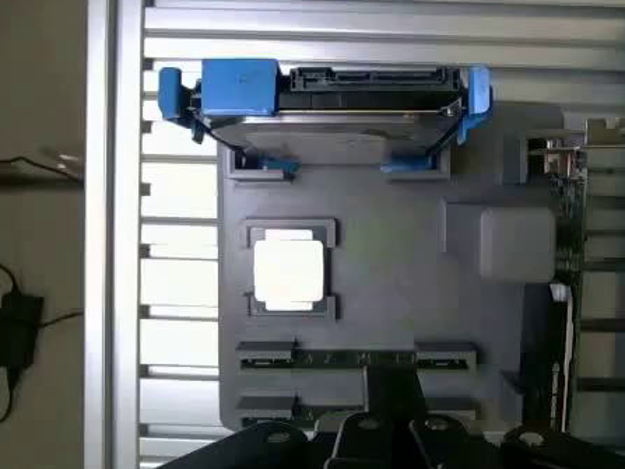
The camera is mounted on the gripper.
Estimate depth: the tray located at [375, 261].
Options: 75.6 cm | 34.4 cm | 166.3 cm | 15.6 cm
34.4 cm
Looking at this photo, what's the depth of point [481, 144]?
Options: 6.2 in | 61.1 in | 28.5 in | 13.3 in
13.3 in
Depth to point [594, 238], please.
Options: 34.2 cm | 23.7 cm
34.2 cm
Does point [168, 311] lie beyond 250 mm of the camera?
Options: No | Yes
Yes
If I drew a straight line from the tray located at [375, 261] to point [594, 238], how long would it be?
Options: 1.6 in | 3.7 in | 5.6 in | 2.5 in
5.6 in
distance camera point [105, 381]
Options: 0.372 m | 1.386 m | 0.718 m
0.372 m
